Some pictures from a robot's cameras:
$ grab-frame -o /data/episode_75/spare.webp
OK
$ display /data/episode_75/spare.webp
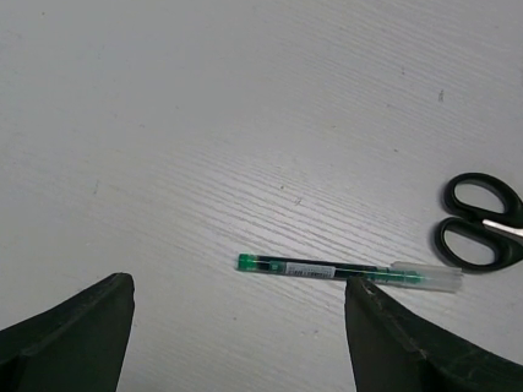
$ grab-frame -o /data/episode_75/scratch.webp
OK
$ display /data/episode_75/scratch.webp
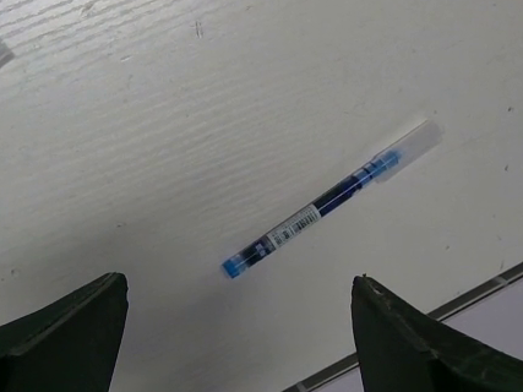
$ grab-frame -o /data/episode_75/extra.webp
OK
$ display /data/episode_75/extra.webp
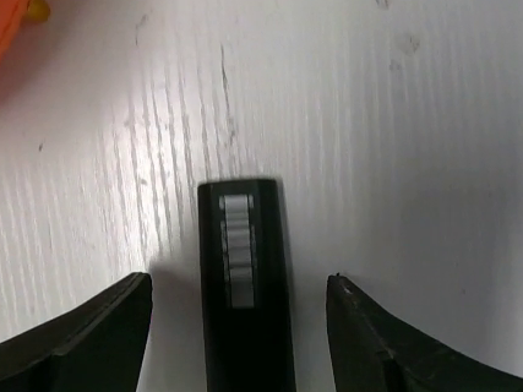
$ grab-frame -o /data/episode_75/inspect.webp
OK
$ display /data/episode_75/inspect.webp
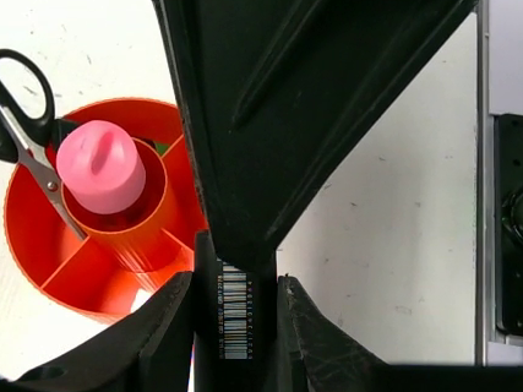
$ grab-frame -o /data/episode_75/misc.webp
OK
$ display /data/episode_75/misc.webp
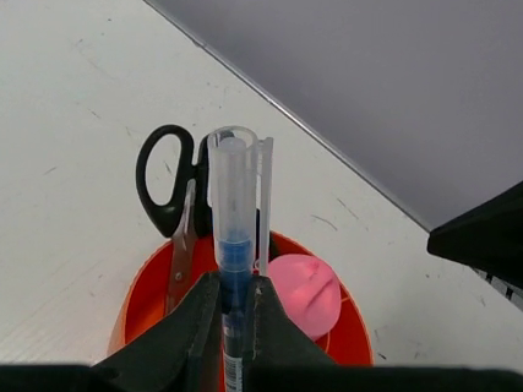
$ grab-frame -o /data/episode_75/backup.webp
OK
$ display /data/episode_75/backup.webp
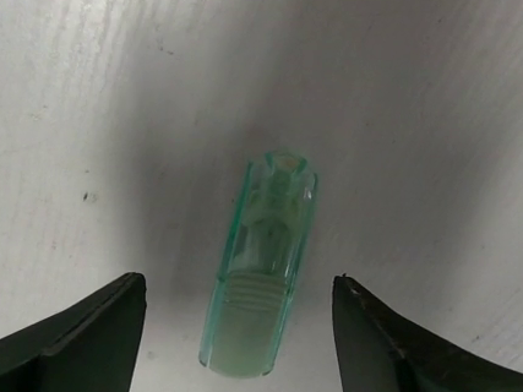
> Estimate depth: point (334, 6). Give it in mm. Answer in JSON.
{"result_mm": 120}
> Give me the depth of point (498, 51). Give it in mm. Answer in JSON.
{"result_mm": 125}
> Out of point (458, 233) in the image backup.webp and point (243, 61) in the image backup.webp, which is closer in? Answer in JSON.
{"result": "point (243, 61) in the image backup.webp"}
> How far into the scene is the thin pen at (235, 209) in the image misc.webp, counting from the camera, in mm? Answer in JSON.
{"result_mm": 119}
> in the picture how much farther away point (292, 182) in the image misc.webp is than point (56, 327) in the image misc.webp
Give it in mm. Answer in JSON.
{"result_mm": 175}
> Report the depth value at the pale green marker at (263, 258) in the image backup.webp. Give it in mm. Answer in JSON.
{"result_mm": 143}
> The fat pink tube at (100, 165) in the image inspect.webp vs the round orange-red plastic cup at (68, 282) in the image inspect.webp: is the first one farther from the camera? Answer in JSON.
{"result": false}
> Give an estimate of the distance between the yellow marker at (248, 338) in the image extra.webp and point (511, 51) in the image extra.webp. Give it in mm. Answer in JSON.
{"result_mm": 115}
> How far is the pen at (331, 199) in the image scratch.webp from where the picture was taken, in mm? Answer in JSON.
{"result_mm": 260}
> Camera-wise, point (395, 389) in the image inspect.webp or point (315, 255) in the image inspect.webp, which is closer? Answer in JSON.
{"result": "point (395, 389) in the image inspect.webp"}
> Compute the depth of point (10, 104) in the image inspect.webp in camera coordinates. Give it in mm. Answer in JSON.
{"result_mm": 295}
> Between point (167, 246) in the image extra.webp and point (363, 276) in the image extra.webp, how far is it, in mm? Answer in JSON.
{"result_mm": 63}
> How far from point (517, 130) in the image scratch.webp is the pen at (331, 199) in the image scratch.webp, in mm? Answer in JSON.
{"result_mm": 129}
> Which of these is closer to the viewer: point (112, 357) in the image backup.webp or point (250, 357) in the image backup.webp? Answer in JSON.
{"result": "point (112, 357) in the image backup.webp"}
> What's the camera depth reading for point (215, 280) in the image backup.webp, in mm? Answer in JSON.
{"result_mm": 161}
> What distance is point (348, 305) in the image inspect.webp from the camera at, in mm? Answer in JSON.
{"result_mm": 376}
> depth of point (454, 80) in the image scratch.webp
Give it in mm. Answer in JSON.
{"result_mm": 275}
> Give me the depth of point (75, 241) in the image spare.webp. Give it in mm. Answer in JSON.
{"result_mm": 289}
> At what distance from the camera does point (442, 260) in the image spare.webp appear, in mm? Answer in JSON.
{"result_mm": 307}
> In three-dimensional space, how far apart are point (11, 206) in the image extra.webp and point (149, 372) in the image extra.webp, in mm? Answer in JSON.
{"result_mm": 72}
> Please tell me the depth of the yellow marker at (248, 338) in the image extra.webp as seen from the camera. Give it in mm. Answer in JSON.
{"result_mm": 139}
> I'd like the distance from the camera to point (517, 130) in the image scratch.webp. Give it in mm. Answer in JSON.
{"result_mm": 294}
